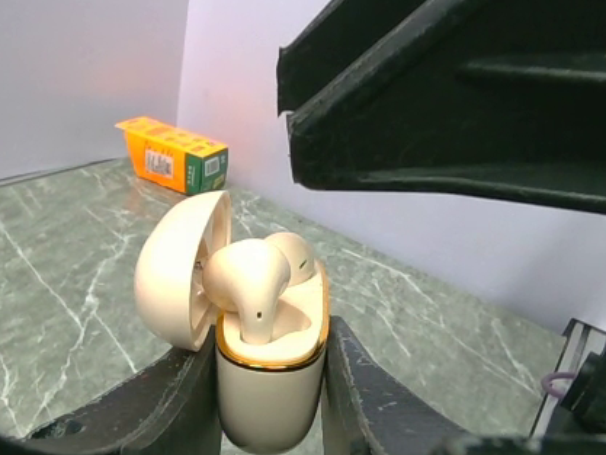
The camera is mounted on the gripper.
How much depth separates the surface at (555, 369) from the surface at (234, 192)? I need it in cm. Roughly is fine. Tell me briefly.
Roughly 26 cm farther from the camera.
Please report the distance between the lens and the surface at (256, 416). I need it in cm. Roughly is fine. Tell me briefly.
11 cm from the camera.
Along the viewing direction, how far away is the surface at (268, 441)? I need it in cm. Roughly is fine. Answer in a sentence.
The surface at (268, 441) sits about 11 cm away.
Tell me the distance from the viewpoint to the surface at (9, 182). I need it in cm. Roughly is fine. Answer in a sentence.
Its depth is about 78 cm.
